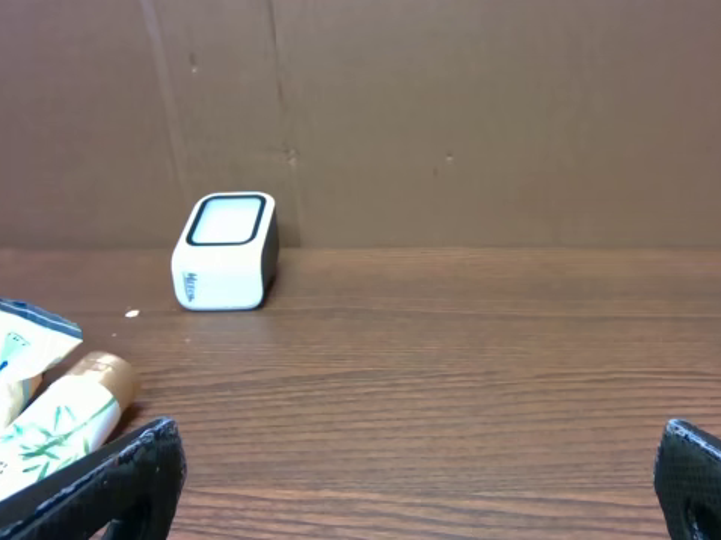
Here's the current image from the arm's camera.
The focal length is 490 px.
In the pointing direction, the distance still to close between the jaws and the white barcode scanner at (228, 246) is 38.2 cm.
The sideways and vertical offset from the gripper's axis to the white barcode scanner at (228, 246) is 19.2 cm left and 11.5 cm down.
